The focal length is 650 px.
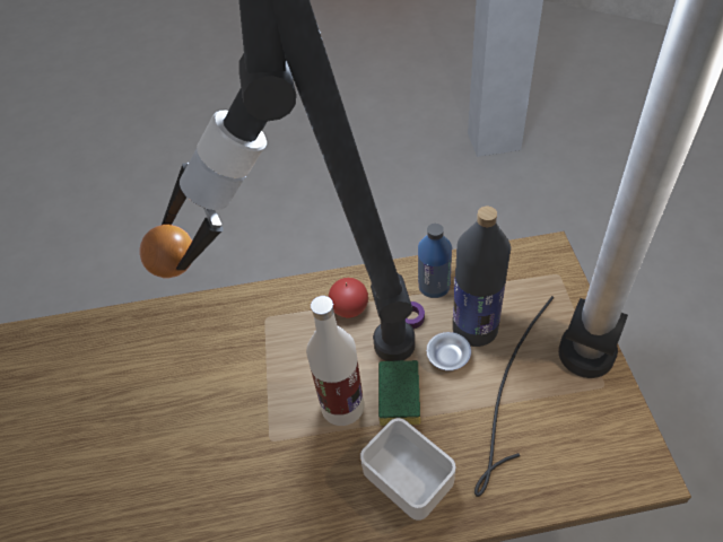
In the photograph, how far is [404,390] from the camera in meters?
1.12

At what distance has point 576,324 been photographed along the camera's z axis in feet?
3.53

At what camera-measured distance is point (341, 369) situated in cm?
98.6

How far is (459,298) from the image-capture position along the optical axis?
1122mm

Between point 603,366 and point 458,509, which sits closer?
point 458,509

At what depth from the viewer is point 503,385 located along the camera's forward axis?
3.741ft

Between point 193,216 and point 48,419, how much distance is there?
1276mm

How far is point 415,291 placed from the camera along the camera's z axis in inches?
50.96

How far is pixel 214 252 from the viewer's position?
2.25m

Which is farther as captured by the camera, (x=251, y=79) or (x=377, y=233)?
(x=377, y=233)

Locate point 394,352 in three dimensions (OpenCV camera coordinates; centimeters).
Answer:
(6.1, 14.8, 116.9)

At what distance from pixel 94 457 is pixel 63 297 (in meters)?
1.19

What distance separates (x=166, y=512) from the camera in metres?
1.05

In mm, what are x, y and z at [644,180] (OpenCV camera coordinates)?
(324, -104, 728)

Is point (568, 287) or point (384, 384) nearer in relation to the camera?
point (384, 384)

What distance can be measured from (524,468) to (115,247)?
172.1cm

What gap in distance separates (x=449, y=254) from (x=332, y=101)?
0.51 m
